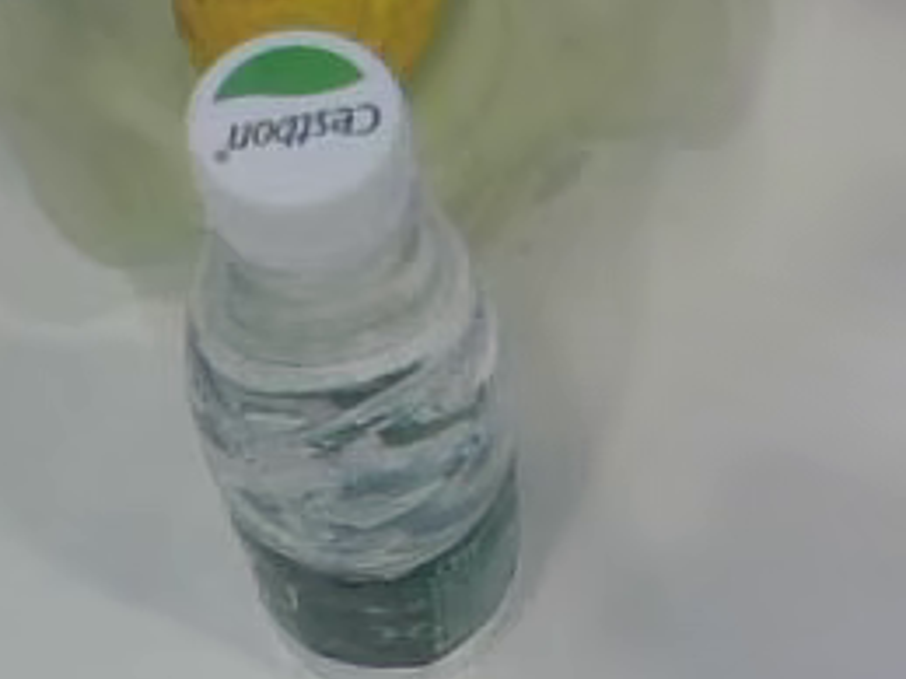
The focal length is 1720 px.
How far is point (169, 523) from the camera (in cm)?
41.6
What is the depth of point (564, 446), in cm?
42.0
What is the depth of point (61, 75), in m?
0.444
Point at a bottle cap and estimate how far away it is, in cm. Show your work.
Pixel: (302, 138)
Endpoints: (285, 32), (319, 268)
Apparent size = √((319 - 285)² + (268 - 32)²) = 238 px
Actual size ≈ 3.3 cm
Distance from the camera = focal length × actual size / apparent size = 1720 × 3.3 / 238 = 23.8 cm
